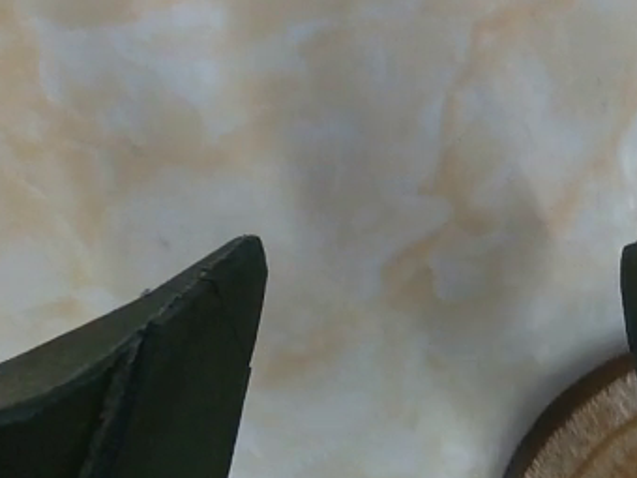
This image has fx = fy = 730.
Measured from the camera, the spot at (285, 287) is one hundred seventy-nine millimetres away.
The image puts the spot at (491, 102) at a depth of one hundred sixty-nine millimetres.
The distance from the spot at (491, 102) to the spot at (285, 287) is sixty-six millimetres.
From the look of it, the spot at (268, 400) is one hundred eighty-two millimetres from the camera.
